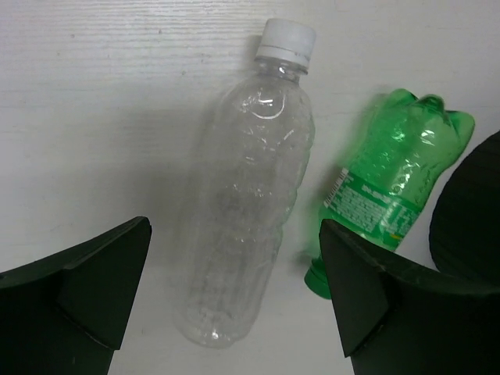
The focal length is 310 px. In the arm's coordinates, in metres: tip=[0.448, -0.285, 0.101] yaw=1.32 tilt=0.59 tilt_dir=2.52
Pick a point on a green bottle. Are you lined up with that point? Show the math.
Green bottle: pixel (391, 188)
Where the gripper would land: (211, 177)
Offset right in the picture ≈ 0.109 m
Offset up in the picture ≈ 0.000 m
Picture right, in the arm's axes = (cos(yaw), sin(yaw)) = (cos(1.32), sin(1.32)) = (0.248, 0.969)
Picture up, in the arm's axes = (-sin(yaw), cos(yaw)) = (-0.969, 0.248)
Move = offset right × picture right + offset up × picture up = 0.109 × (0.248, 0.969) + 0.000 × (-0.969, 0.248) = (0.027, 0.106) m
New position = tip + move = (0.448, -0.285) + (0.027, 0.106) = (0.475, -0.179) m
Distance to move = √(0.027² + 0.106²) = 0.109 m
Lined up (within 0.02 m)? 0.109 ≥ 0.02, so no
